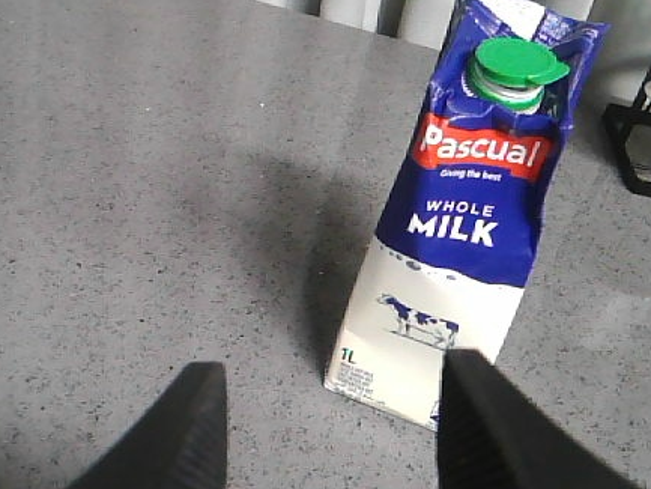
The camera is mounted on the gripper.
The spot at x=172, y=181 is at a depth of 49 cm.
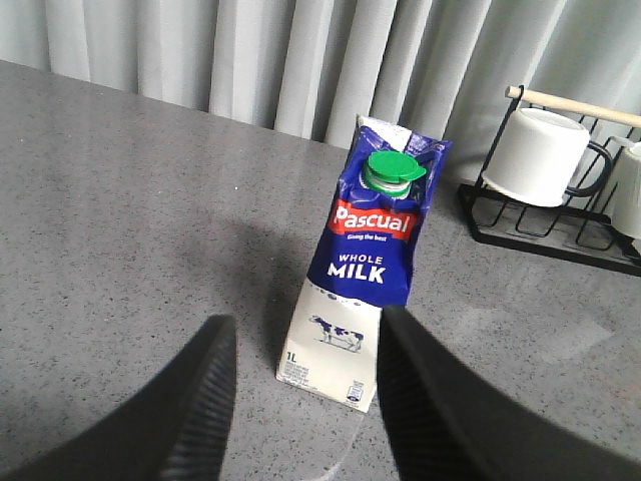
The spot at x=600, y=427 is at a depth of 41 cm.
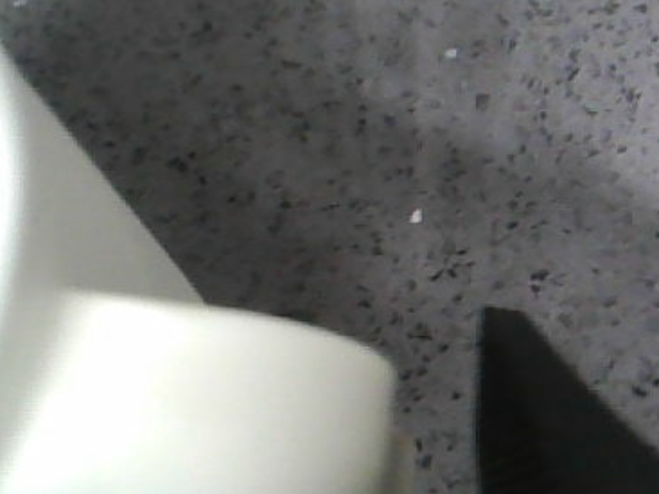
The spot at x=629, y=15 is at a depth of 17 cm.
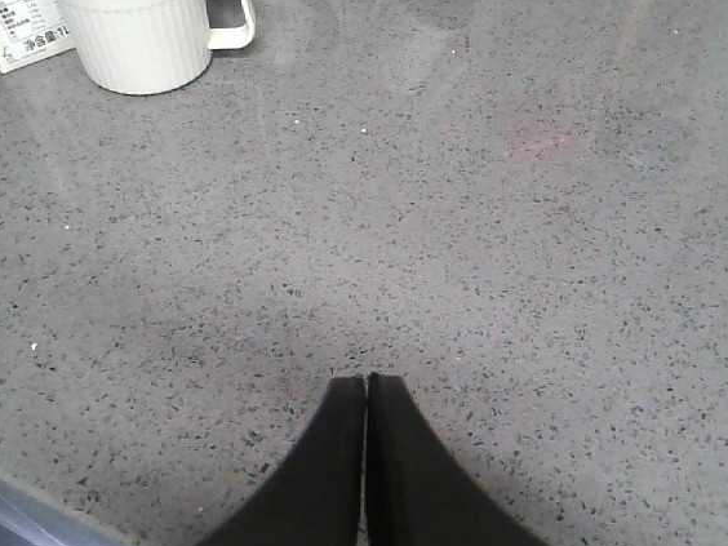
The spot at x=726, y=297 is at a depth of 29 cm.
